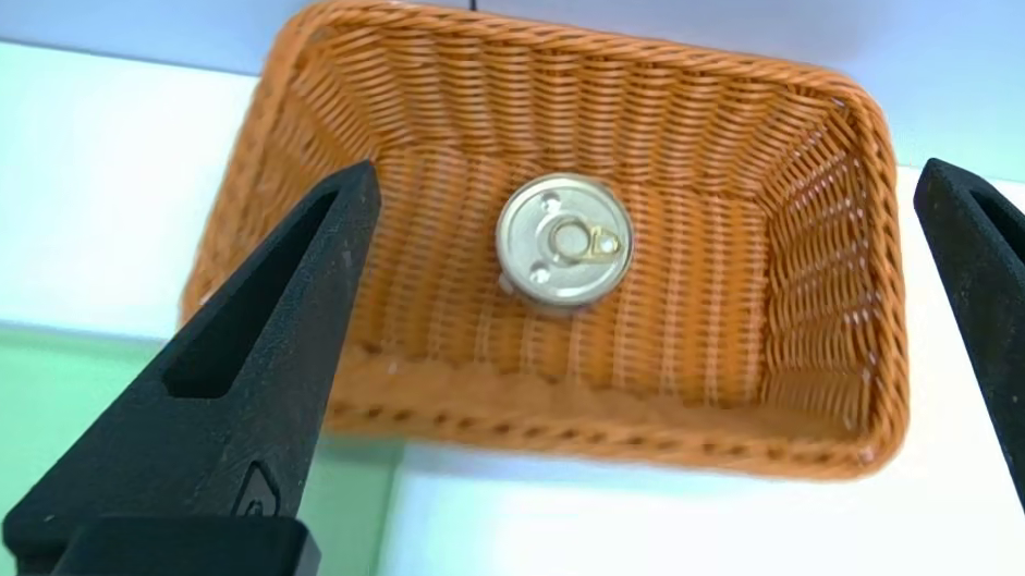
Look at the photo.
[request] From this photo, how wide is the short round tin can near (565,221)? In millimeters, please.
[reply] 66 millimeters or so.
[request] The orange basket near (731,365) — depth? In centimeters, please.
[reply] About 36.3 centimeters from the camera.
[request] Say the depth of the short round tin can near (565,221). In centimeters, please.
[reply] Estimated at 34.9 centimeters.
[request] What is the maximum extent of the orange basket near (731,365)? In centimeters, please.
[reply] Around 29.5 centimeters long.
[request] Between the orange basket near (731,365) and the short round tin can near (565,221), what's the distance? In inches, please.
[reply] About 4.5 inches.
